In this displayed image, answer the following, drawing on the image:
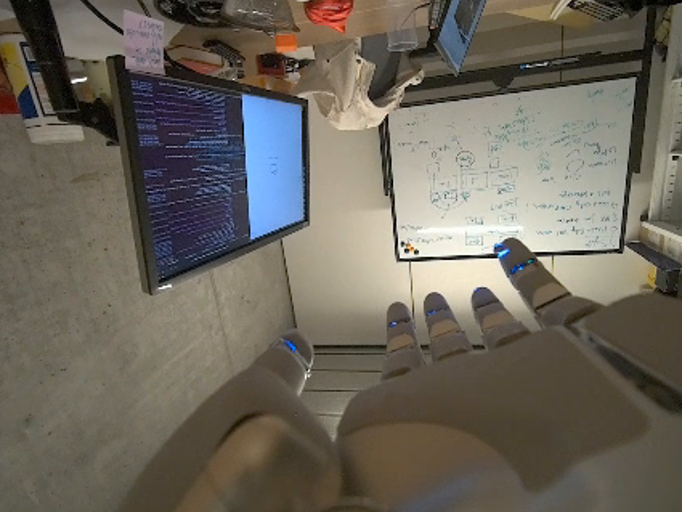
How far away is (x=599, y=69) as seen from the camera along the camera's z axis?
1592mm

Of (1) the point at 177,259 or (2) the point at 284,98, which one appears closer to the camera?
(1) the point at 177,259

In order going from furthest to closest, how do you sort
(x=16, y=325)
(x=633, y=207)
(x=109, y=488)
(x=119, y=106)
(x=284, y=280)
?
1. (x=284, y=280)
2. (x=633, y=207)
3. (x=109, y=488)
4. (x=16, y=325)
5. (x=119, y=106)

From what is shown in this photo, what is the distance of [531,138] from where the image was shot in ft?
5.576

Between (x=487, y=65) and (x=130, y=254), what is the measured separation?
1845mm

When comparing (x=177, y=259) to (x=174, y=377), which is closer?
(x=177, y=259)

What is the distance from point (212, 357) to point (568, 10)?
82.60 inches

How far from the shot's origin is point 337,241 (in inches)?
95.35

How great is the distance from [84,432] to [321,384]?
1.301 metres

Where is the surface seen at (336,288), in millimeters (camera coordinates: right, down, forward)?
(-20, 213, 2535)

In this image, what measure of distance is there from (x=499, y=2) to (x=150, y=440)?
1.772m

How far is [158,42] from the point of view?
2.129ft

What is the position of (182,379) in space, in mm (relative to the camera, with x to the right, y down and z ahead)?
(-673, 492, 1601)

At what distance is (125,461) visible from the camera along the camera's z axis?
132.2 centimetres

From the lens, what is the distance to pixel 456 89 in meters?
1.794

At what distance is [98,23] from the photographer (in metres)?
0.838

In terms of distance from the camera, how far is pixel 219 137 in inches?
32.33

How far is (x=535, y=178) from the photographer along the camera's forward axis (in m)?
1.743

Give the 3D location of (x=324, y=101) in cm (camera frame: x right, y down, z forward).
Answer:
(-5.3, -53.7, 138.2)

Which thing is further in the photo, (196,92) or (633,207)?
(633,207)

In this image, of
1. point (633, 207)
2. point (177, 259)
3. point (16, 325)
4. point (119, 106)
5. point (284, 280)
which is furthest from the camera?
point (284, 280)

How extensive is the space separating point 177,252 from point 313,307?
192.0 cm

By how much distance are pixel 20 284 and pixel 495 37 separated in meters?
2.118
